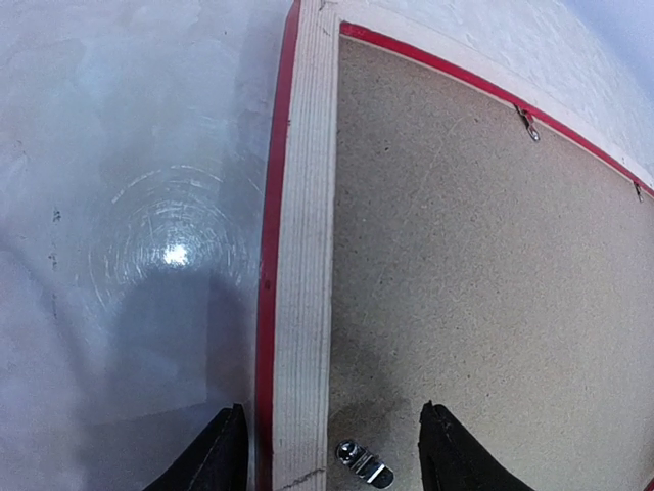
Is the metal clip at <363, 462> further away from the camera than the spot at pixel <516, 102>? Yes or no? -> No
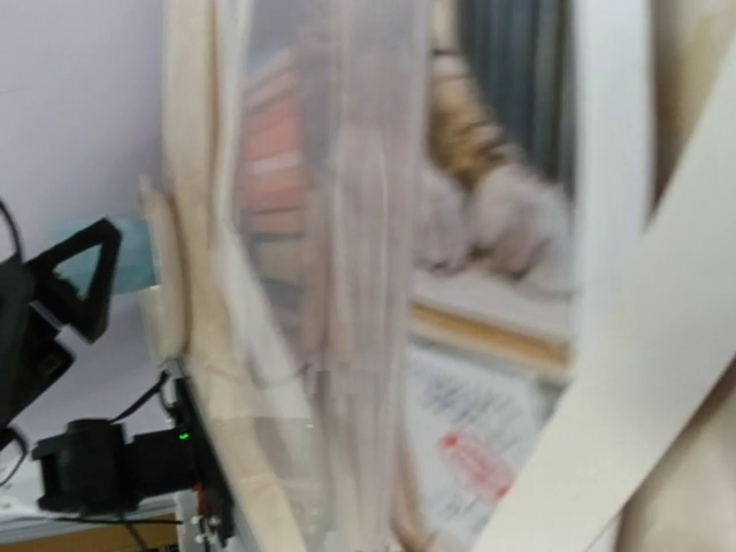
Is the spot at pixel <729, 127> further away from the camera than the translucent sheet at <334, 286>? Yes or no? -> No
